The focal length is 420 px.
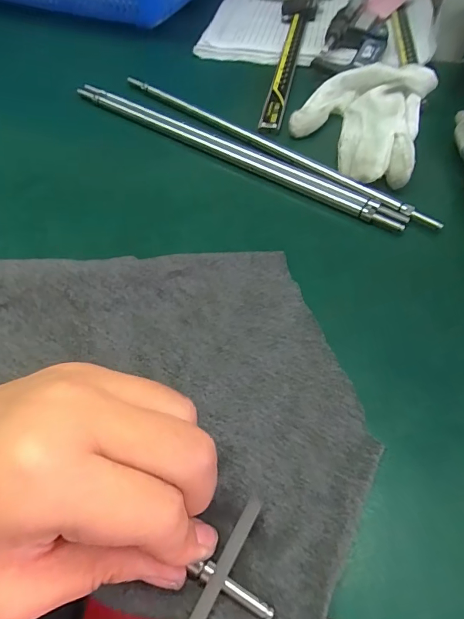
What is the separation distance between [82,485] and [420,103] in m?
0.348

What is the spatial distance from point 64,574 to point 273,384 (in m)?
0.106

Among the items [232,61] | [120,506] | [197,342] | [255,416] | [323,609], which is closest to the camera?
[120,506]

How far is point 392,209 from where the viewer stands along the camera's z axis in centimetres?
25.7

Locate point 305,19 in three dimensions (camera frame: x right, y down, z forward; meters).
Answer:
(0.073, -0.289, 0.415)

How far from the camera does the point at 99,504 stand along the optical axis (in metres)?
0.111

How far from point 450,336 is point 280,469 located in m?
0.207

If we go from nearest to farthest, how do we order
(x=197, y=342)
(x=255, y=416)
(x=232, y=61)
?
(x=255, y=416) → (x=197, y=342) → (x=232, y=61)

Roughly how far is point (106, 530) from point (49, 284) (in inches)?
5.30

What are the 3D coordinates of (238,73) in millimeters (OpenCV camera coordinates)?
(6, -225, 398)

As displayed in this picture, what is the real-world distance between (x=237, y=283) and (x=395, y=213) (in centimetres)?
11.0

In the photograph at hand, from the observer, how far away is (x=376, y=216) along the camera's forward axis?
253 millimetres

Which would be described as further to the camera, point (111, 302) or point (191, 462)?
point (111, 302)

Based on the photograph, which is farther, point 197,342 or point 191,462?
point 197,342

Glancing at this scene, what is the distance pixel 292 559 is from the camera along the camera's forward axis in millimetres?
148

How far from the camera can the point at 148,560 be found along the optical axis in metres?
0.135

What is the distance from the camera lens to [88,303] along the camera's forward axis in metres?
0.208

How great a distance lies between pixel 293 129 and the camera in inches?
12.09

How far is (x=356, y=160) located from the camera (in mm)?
275

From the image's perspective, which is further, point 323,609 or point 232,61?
point 232,61

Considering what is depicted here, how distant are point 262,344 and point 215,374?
1.16 inches

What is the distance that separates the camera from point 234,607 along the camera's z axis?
5.65 inches

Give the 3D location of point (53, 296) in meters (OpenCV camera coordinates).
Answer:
(-0.089, -0.006, 0.209)
